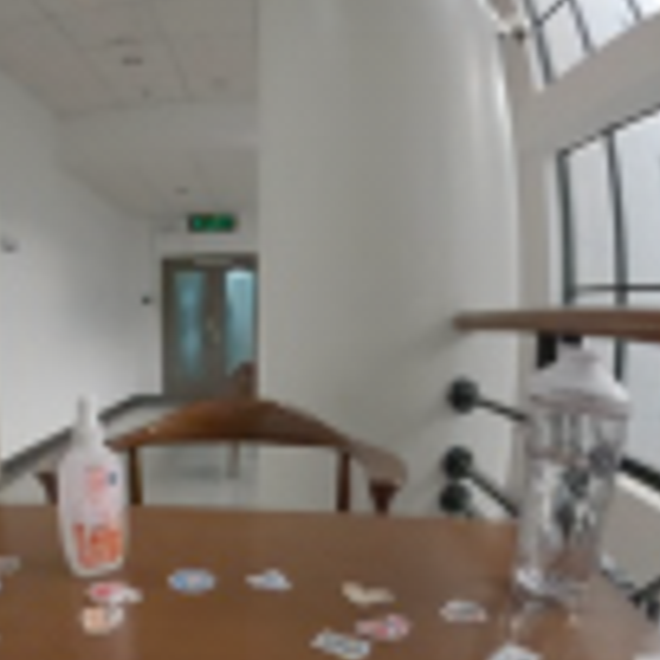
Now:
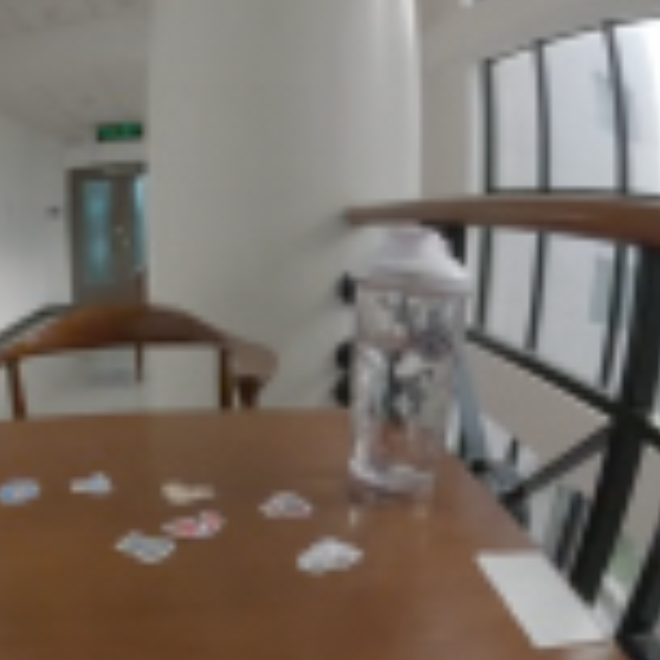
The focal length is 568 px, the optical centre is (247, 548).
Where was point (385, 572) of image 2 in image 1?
out of view
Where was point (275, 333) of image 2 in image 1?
[391, 439]
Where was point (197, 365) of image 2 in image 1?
[315, 467]
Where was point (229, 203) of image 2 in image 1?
[344, 305]
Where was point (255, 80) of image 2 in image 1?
[368, 179]
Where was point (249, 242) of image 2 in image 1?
[363, 345]
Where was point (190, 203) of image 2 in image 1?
[306, 303]
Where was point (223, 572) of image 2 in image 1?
out of view
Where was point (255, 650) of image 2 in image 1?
out of view
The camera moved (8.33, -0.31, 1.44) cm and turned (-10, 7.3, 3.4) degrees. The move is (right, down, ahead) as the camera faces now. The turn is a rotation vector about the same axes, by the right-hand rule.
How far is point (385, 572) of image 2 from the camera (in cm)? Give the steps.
Match in image 1: out of view, so can't triangulate
Depth ≈ 34.9 cm
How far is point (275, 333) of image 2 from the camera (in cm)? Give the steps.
Match in image 1: (391, 439)
Lens distortion: too large to triangulate
Depth ≈ 137.3 cm
